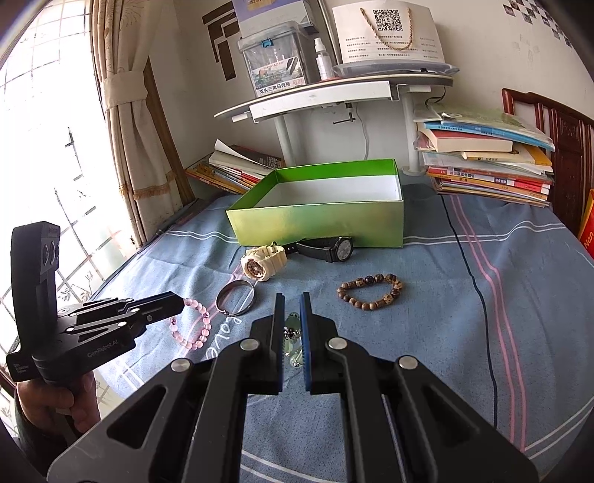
[request] What's the range from the camera to the blue striped bedspread at 427,353 in mm? Tell me briefly.
[reply] The blue striped bedspread at 427,353 has a depth from the camera of 165 mm.
[request] Is the point at 130,173 more than 200 mm from where the picture was taken?
[reply] Yes
[request] Check: the black watch at 329,250 nearer than 120 mm to camera?
[reply] No
[request] So how far away from us is the point at 201,231 in this picture in mm? Tell me briefly.
[reply] The point at 201,231 has a depth from the camera of 503 mm.
[request] At what distance from the camera does the cream watch at 262,262 appear in mm? Tell me briefly.
[reply] The depth of the cream watch at 262,262 is 291 mm.
[request] Check if the point at 178,175 is closer to camera than the open green box at 316,223.
[reply] No
